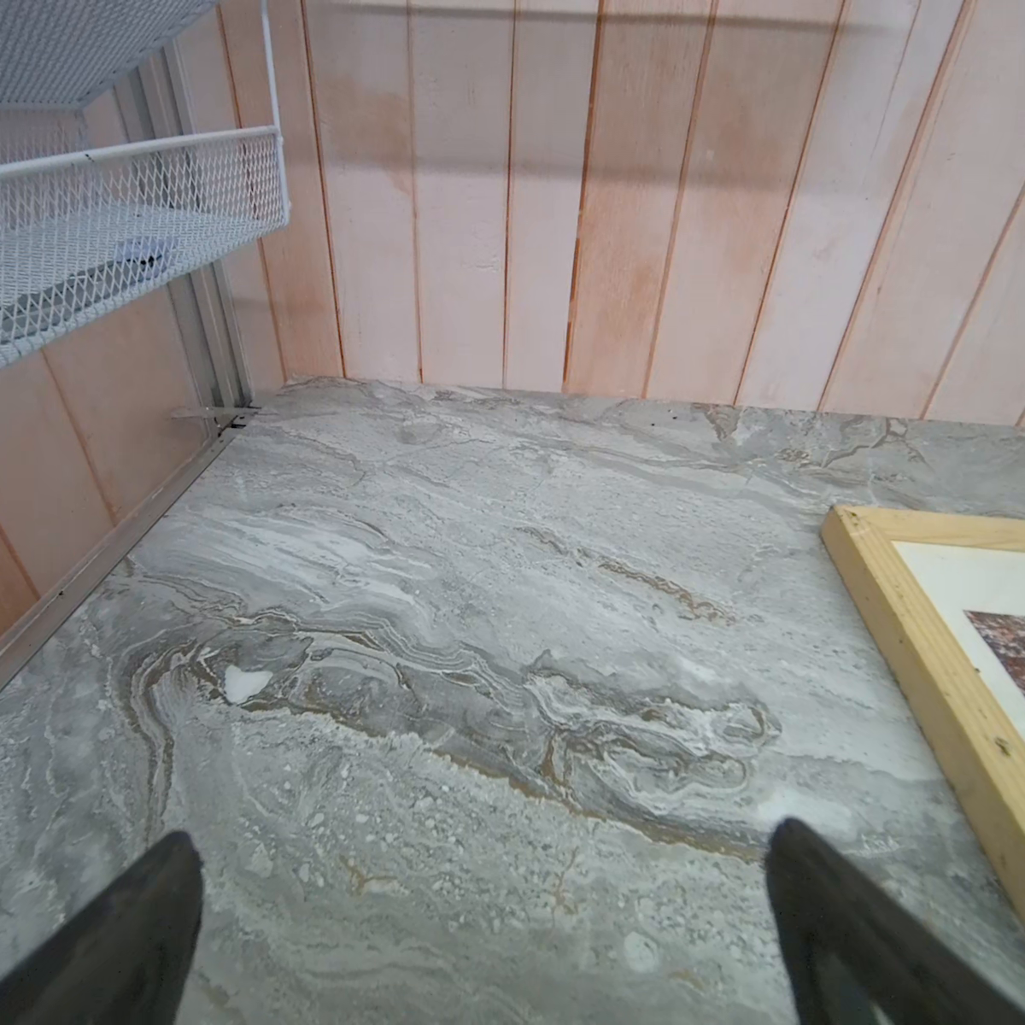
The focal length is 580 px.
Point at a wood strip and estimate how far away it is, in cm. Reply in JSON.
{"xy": [1020, 48], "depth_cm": 33.6}
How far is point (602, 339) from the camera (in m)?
0.452
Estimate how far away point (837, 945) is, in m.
0.076
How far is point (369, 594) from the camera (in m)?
0.294
